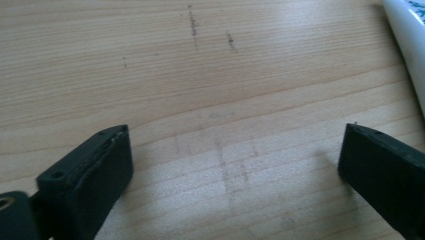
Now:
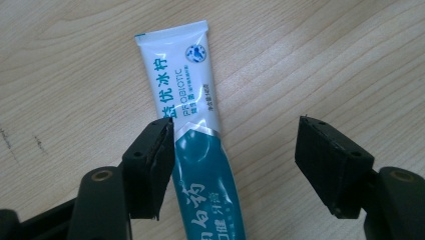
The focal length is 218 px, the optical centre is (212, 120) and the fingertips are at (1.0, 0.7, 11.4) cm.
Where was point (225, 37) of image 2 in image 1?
out of view
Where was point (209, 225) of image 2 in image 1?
out of view
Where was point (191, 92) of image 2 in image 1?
out of view
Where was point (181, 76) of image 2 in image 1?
out of view
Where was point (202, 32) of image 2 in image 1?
out of view
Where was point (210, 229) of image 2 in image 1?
out of view
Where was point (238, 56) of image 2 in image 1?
out of view
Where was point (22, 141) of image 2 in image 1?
[211, 34]
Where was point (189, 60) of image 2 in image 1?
out of view
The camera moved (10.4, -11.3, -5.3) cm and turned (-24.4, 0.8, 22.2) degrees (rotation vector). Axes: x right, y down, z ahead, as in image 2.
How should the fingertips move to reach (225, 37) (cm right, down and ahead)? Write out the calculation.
Same point in image 1: out of view, so can't triangulate
Estimated depth ~ 14.3 cm
Right of the camera = (x - centre x) * depth / focal length = (225 - 212) * 14.3 / 218 = 0.9 cm
Down from the camera = (y - centre y) * depth / focal length = (37 - 120) * 14.3 / 218 = -5.4 cm
From the fingertips = (right, down, depth) - fingertips = (0.9, -5.4, 14.3) - (1.0, 0.7, 11.4) = (-0.1, -6.1, 2.9) cm
Is that point where the fingertips would close? no
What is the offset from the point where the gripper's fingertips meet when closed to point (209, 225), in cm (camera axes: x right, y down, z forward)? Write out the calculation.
Same point in image 1: out of view, so can't triangulate
Estimated depth ~ 11.9 cm
Right of the camera = (x - centre x) * depth / focal length = (209 - 212) * 11.9 / 218 = -0.2 cm
Down from the camera = (y - centre y) * depth / focal length = (225 - 120) * 11.9 / 218 = 5.7 cm
From the fingertips = (right, down, depth) - fingertips = (-0.2, 5.7, 11.9) - (1.0, 0.7, 11.4) = (-1.2, 5.0, 0.5) cm
Is that point where the fingertips would close? no
